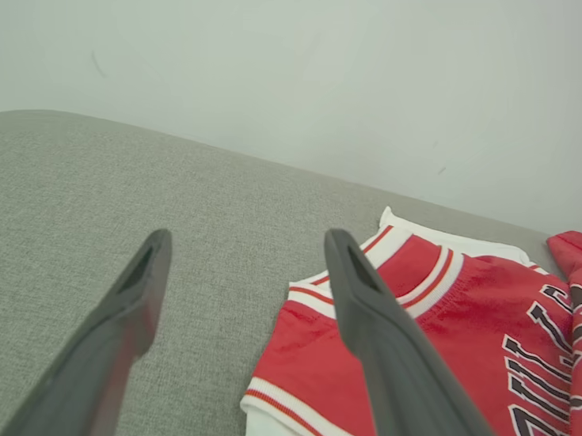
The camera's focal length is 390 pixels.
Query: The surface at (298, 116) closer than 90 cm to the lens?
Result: yep
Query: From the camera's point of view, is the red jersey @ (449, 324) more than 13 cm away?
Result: yep
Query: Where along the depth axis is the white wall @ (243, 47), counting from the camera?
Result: 53.5 cm
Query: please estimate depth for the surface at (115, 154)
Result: 34.0 cm
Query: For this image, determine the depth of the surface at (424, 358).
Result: 7.2 cm
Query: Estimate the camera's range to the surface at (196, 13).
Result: 50.9 cm
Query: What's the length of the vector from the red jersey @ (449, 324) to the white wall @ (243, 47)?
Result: 44.8 cm
